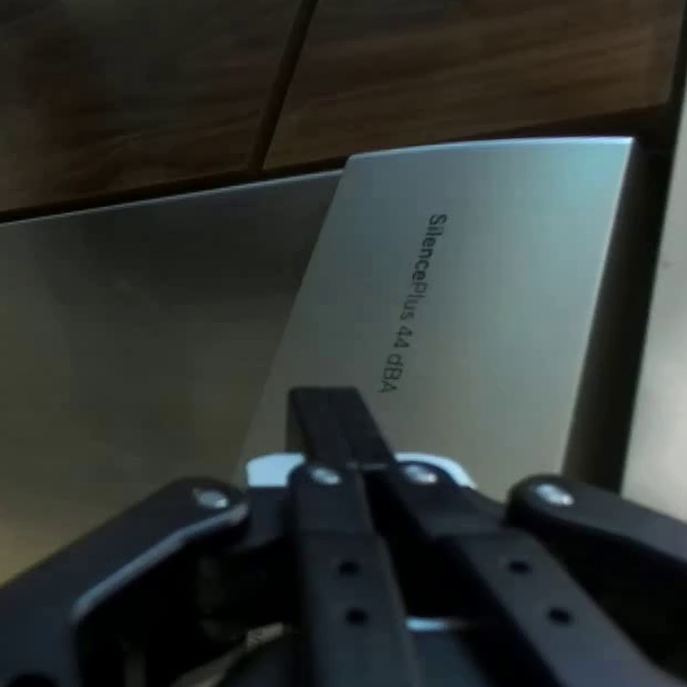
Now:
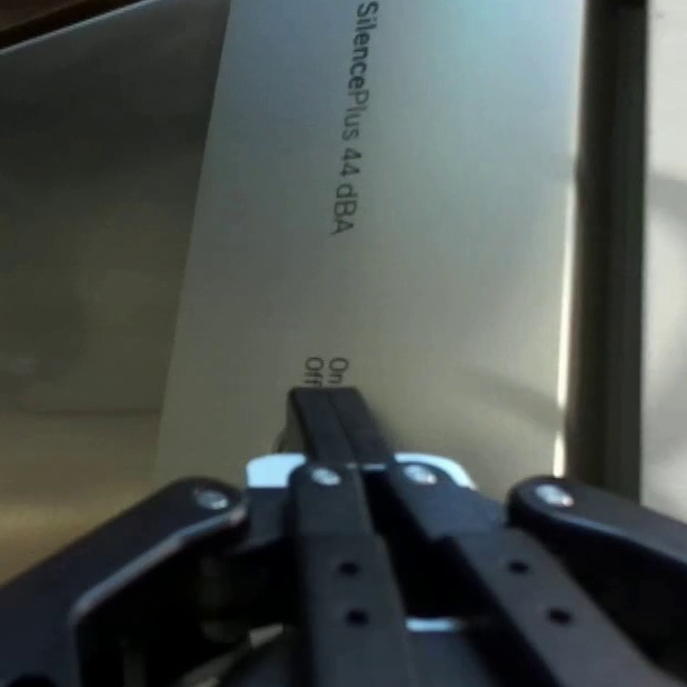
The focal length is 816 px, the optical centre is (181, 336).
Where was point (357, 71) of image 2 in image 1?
[421, 267]
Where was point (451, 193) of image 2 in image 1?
[477, 376]
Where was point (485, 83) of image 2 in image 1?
[519, 293]
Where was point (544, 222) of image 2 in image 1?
[546, 412]
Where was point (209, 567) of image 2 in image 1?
on the gripper
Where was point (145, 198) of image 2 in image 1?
[242, 337]
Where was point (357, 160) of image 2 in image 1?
[408, 337]
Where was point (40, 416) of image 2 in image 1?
[127, 500]
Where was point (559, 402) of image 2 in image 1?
hidden
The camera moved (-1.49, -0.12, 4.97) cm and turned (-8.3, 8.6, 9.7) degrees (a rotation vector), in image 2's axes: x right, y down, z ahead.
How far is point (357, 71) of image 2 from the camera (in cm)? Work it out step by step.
Same point in image 1: (421, 267)
Lens distortion: small
With the camera's turn undone = (421, 267) rotated by (8.3, -8.6, -9.7) degrees = (273, 121)
Parallax in x = 273 - 357 = -84 px
Pixels from centre = 273 - 181 = 92 px
Depth = (focal length × move right - pixels from centre × move ahead) / parallax = (816 × (-1.49) - 92 × 4.97) / (-84) = (-1215.84 - 457.24) / (-84) = -1673.08 / (-84) = 19.9 cm
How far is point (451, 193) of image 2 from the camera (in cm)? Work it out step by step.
Same point in image 1: (477, 376)
Lens distortion: small
With the camera's turn undone = (477, 376) rotated by (8.3, -8.6, -9.7) degrees = (339, 220)
Parallax in x = 339 - 451 = -112 px
Pixels from centre = 339 - 181 = 158 px
Depth = (focal length × move right - pixels from centre × move ahead) / parallax = (816 × (-1.49) - 158 × 4.97) / (-112) = (-1215.84 - 785.26) / (-112) = -2001.1 / (-112) = 17.9 cm
